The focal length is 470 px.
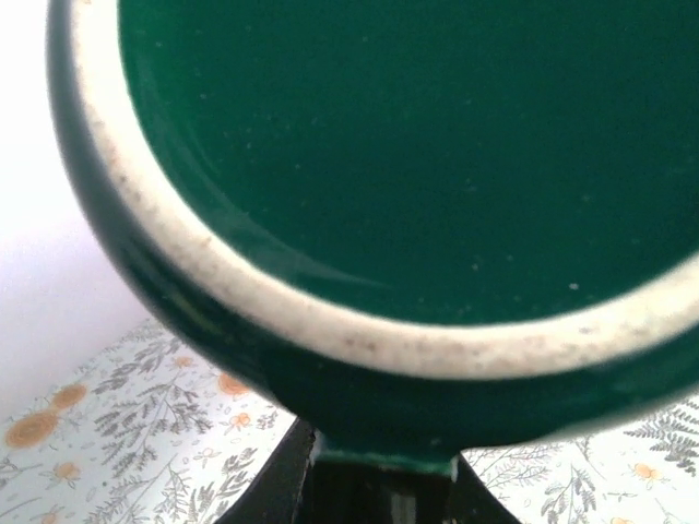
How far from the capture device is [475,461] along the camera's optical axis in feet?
1.23

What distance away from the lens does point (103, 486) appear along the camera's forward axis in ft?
1.20

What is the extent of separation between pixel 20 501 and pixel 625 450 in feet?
1.56

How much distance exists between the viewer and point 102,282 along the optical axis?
48.8cm

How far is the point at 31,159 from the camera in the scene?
39.8 cm

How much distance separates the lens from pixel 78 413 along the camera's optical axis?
431 mm

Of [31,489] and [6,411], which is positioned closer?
[31,489]

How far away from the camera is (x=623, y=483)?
354 mm

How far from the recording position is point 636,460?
371mm

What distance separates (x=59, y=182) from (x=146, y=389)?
0.21 meters

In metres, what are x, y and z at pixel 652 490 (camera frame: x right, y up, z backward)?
(0.228, -0.172, -0.349)

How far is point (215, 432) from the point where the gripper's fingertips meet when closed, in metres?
0.35

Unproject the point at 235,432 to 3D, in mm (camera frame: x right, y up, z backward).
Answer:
(-98, -147, -406)

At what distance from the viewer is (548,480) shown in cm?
35.9

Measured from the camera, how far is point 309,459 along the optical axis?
0.07m

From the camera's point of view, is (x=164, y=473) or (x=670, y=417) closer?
(x=164, y=473)

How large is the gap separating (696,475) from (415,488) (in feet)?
1.37

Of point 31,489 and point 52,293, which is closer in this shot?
point 31,489

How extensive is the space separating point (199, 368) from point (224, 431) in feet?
0.30

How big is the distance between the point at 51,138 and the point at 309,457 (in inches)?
17.51

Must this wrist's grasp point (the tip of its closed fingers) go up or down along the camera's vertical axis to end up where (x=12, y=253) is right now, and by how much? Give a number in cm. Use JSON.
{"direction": "up", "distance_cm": 4.1}

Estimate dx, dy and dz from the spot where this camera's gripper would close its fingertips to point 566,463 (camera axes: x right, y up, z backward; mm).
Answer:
(169, -126, -275)

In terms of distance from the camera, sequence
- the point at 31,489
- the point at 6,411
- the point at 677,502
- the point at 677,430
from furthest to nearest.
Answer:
the point at 6,411 > the point at 677,430 > the point at 31,489 > the point at 677,502

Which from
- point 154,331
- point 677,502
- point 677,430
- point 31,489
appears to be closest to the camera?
point 677,502

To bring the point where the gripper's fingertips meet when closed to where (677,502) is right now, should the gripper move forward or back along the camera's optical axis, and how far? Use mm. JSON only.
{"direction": "forward", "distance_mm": 244}

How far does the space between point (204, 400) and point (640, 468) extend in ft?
1.22

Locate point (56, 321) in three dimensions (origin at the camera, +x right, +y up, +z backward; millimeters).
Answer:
(-280, -57, -451)
